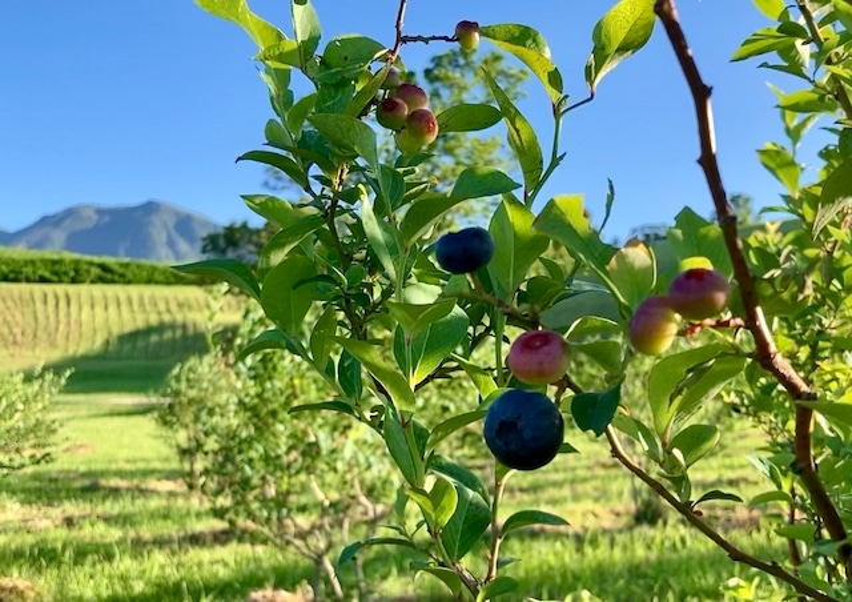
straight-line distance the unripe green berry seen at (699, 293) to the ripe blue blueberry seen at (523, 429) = 50 millimeters
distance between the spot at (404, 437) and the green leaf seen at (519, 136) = 80 millimeters
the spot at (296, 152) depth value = 337 millimeters
